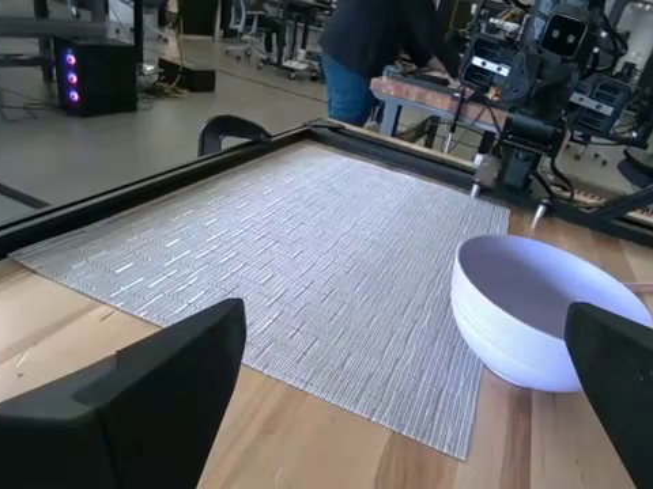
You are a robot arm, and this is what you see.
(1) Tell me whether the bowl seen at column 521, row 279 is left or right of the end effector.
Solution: right
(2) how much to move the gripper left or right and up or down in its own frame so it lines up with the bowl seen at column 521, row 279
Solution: 11.6 cm right, 9.9 cm down
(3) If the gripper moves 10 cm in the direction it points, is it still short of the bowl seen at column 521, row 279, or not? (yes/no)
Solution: yes
